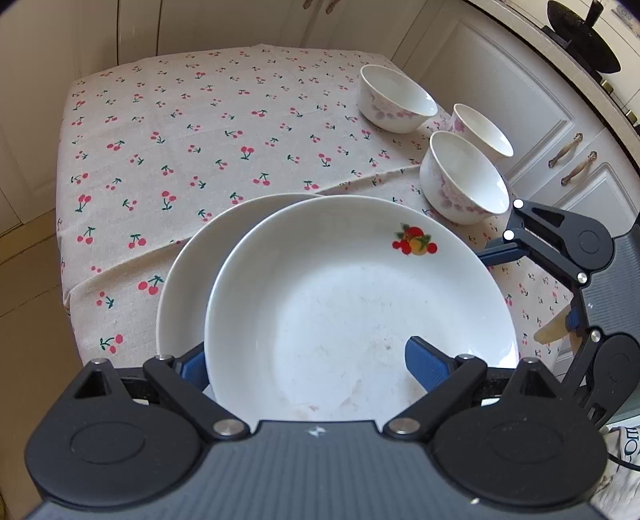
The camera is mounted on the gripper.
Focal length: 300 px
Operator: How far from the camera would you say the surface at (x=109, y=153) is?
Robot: around 0.205 m
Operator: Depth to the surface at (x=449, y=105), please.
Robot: around 0.761 m
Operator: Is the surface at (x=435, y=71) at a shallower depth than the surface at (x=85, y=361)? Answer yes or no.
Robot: no
